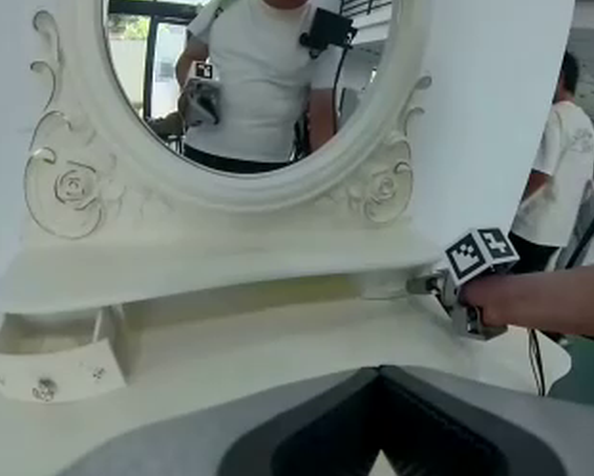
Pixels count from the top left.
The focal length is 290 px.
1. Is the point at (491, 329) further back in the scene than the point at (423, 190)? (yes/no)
no
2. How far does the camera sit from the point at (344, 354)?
40.3 cm or so.
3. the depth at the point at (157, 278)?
Maybe 38.0 cm.
